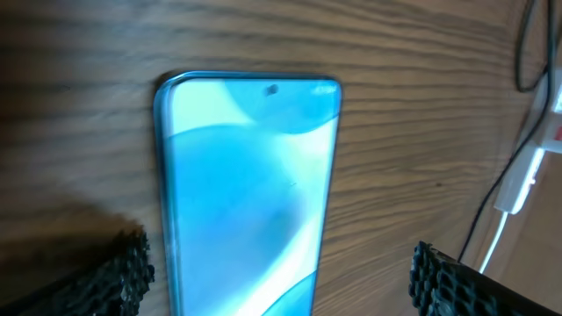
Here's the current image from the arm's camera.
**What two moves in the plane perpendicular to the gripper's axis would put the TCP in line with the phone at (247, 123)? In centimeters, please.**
1.1 cm to the left / 3.9 cm up

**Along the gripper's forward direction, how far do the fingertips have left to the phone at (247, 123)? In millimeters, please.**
24 mm

